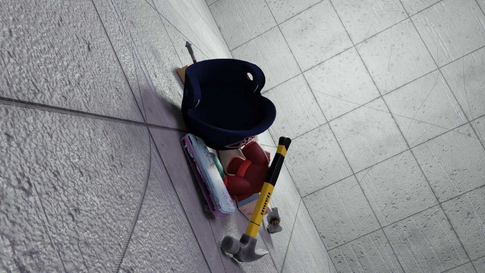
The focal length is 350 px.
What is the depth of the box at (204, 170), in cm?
81.5
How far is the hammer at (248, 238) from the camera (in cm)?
84.9
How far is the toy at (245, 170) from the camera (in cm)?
95.4
